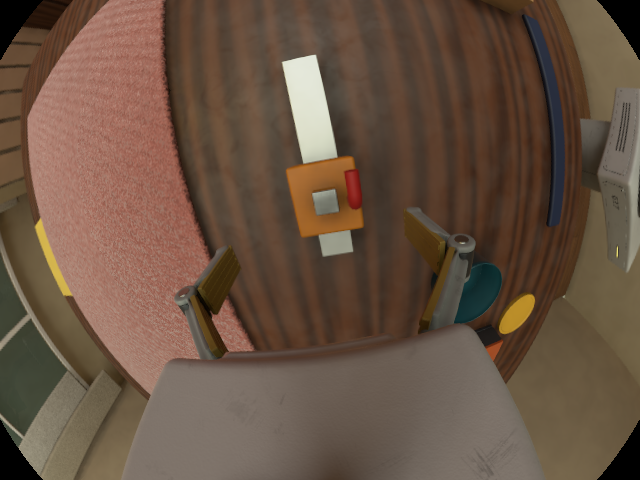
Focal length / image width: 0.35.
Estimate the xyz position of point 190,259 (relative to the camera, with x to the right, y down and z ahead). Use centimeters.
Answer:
(-18.1, 2.7, 27.2)

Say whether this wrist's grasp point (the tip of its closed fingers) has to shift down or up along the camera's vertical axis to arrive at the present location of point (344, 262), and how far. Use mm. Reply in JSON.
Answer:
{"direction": "down", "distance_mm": 28}

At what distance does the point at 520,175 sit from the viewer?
216mm

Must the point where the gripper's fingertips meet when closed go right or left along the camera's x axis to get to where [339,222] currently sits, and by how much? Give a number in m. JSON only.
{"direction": "right", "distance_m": 0.020}

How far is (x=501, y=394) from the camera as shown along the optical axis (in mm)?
26

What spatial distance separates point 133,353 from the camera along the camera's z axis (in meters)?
0.414

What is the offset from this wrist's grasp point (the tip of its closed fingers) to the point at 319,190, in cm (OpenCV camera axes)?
(0.2, -4.1, 0.6)

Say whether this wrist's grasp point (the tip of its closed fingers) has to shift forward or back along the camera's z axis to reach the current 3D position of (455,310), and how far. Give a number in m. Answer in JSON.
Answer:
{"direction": "back", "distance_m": 0.096}

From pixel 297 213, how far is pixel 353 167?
0.209ft

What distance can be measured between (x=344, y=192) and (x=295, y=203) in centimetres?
4.4

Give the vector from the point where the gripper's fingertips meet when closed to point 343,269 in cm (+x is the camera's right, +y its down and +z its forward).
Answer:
(3.2, 3.7, 11.0)

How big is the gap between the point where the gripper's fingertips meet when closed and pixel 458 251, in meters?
0.104

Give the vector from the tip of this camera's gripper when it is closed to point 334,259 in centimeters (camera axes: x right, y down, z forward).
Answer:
(2.0, 2.4, 10.5)

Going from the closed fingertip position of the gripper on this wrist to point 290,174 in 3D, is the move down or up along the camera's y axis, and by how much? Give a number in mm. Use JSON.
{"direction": "up", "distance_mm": 57}

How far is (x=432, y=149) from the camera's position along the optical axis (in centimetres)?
21.8

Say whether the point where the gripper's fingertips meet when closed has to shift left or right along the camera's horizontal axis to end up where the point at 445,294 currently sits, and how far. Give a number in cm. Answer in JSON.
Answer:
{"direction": "right", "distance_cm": 5.3}

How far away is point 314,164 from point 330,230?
0.200 ft

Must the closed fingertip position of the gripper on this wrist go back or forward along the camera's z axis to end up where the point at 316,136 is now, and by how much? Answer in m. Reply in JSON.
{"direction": "forward", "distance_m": 0.029}

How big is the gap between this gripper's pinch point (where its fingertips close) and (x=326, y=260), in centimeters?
11.0

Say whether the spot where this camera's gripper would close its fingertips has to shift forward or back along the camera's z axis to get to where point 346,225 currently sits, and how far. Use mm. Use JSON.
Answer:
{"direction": "forward", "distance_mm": 26}
